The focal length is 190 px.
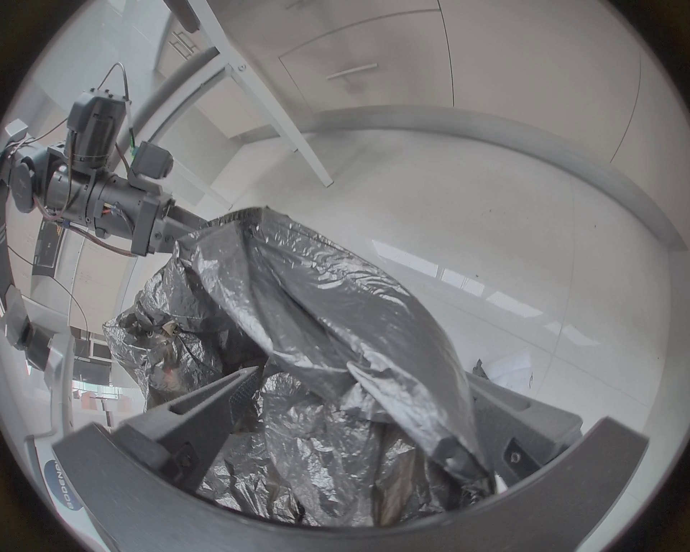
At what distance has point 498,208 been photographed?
0.981 feet

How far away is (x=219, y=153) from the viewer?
88.8 cm

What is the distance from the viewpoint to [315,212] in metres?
0.476

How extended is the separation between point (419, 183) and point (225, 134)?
47.01 inches

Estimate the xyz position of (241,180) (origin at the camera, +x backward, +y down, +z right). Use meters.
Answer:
(-0.755, -0.447, -0.491)

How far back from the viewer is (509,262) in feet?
0.870

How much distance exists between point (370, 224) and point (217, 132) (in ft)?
3.929

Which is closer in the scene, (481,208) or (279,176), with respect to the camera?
(481,208)

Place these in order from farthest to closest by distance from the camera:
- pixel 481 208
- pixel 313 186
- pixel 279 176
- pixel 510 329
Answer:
pixel 279 176, pixel 313 186, pixel 481 208, pixel 510 329

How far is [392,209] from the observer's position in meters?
0.390

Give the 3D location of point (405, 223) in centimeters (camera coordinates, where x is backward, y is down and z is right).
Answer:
(-36.7, -10.7, 12.4)

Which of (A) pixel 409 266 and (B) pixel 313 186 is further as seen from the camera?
(B) pixel 313 186

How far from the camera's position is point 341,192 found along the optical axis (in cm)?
46.6

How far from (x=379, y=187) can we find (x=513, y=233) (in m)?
0.309

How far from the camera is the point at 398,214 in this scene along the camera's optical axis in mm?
381

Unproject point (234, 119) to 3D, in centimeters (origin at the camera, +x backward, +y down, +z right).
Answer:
(-66.6, -77.5, -54.8)

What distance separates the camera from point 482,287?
0.895 feet

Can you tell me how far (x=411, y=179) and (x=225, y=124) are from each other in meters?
1.069

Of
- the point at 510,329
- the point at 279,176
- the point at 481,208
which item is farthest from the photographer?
the point at 279,176

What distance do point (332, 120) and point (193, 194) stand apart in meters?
0.939

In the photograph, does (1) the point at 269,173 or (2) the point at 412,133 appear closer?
(2) the point at 412,133

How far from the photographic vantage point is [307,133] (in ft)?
2.247

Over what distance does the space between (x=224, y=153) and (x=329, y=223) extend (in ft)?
3.525
